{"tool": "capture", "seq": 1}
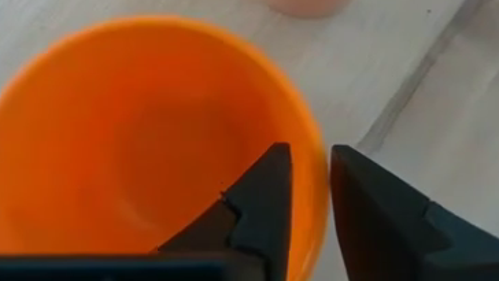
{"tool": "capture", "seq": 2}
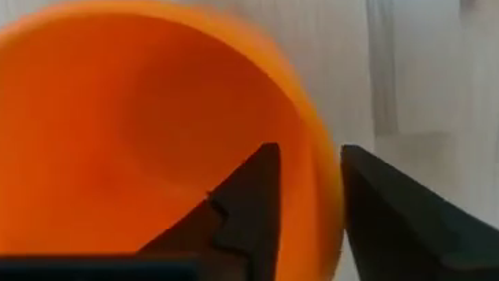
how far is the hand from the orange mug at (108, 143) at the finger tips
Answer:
68 millimetres
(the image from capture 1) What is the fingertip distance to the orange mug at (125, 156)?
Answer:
72 millimetres
